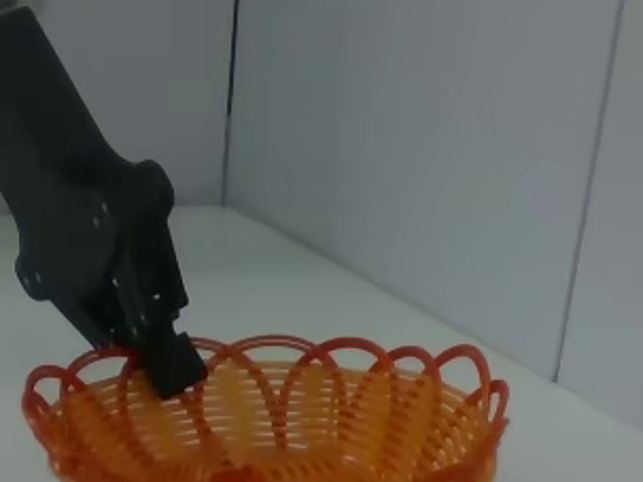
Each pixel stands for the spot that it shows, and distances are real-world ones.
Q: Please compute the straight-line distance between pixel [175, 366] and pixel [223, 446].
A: 4.4 centimeters
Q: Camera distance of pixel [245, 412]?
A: 47.0 centimeters
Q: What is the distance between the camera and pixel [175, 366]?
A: 43.8 centimeters
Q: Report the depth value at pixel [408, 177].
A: 78.7 centimeters
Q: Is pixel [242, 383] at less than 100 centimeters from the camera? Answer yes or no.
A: Yes
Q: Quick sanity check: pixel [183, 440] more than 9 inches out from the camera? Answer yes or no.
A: Yes
